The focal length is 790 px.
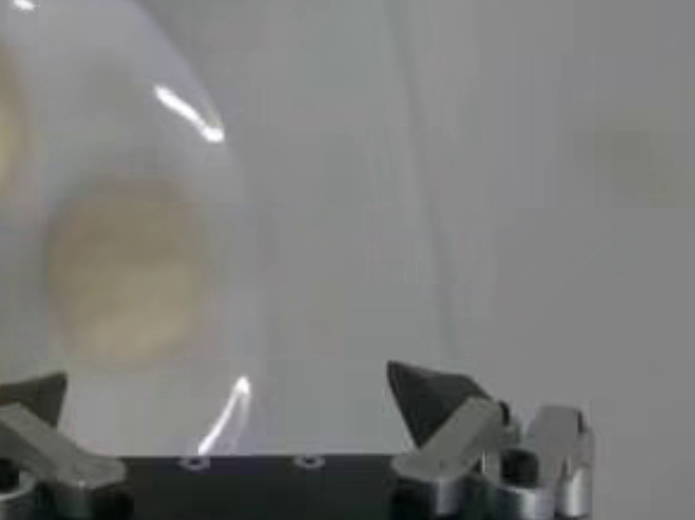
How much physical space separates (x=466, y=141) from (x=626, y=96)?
10.4cm

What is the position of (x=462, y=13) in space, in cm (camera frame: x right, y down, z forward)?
(7.4, -16.6, 53.9)

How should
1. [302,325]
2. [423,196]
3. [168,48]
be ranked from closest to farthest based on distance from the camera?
1. [168,48]
2. [302,325]
3. [423,196]

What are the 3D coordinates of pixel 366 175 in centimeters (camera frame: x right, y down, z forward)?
(1.0, -5.4, 51.1)

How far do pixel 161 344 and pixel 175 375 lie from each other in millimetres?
17

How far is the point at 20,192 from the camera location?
0.327 meters

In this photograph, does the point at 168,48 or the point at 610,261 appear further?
the point at 610,261

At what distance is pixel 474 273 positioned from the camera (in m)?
0.558

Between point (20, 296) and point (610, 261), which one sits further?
point (610, 261)

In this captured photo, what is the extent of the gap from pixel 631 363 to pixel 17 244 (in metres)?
0.358

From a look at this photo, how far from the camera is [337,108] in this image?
0.498 meters

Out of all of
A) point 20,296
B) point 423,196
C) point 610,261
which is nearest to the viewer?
point 20,296

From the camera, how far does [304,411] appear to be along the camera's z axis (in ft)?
1.472

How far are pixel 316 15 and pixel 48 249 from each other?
0.245 metres

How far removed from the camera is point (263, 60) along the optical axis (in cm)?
45.4

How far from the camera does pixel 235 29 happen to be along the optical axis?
44.0 cm

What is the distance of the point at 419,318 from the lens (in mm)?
538

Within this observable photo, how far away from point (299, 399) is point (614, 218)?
0.214 metres

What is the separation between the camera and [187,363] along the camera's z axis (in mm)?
382

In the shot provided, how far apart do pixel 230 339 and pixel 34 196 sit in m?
0.125

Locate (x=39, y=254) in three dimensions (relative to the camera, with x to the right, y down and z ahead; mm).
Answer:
(-136, -2, 331)

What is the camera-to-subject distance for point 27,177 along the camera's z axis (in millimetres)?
329
